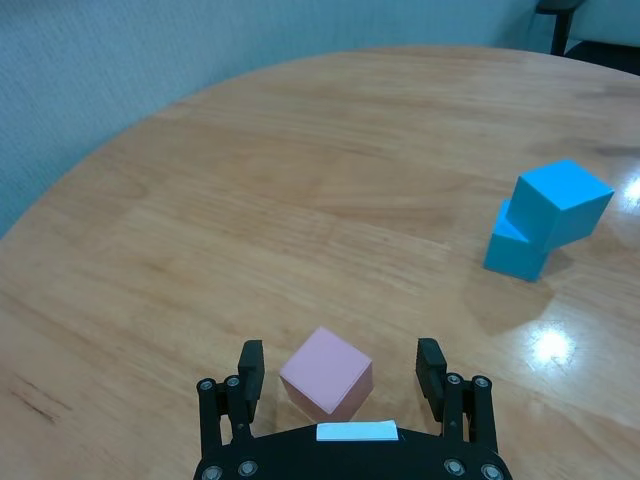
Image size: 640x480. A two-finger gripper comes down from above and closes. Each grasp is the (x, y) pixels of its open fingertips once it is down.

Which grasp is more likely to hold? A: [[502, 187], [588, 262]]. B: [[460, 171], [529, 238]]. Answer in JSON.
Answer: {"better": "A", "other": "finger_hits_object"}

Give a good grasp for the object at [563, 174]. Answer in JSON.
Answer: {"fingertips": [[477, 210], [613, 247]]}

